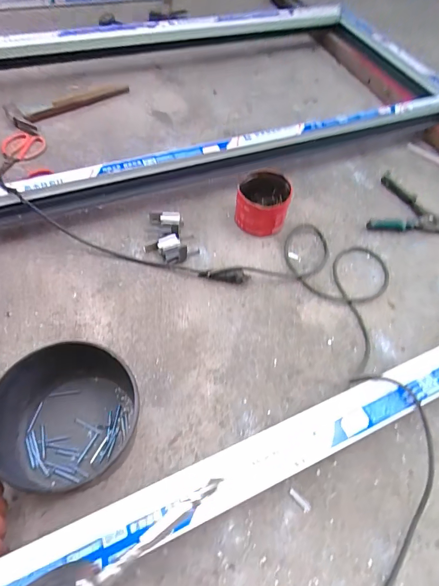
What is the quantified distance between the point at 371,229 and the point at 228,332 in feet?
1.31

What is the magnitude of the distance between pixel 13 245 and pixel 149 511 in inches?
22.62

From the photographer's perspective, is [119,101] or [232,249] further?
[119,101]

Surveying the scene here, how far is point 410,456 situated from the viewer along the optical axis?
555 mm

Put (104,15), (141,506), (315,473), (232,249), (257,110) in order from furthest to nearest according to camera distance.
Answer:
(104,15) → (257,110) → (232,249) → (315,473) → (141,506)

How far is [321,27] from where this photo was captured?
107.1 cm

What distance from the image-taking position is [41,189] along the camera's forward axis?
0.69m

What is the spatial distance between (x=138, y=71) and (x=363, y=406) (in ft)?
3.95

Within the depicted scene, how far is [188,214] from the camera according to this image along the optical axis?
0.78 meters

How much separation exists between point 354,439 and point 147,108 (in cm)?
96.9

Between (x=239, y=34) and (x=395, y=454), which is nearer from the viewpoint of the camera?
(x=395, y=454)

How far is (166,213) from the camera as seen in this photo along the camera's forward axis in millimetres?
759

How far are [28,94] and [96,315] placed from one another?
2.828 ft

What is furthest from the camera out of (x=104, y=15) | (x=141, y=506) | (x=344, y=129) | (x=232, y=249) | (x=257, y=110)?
(x=104, y=15)

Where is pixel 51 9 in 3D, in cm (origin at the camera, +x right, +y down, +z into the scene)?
(-80.5, -135.7, 173.7)

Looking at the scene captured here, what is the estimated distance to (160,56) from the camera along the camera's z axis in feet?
3.76

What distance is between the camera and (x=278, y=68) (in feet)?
3.39

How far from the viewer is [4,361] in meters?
0.59

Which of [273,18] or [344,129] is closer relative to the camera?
[344,129]

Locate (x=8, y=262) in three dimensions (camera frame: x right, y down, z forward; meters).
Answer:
(-0.413, -0.060, 0.709)

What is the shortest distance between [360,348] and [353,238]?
0.816ft

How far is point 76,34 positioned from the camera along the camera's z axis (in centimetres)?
104.2

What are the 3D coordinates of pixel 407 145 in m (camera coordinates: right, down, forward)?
(0.485, -0.378, 0.933)
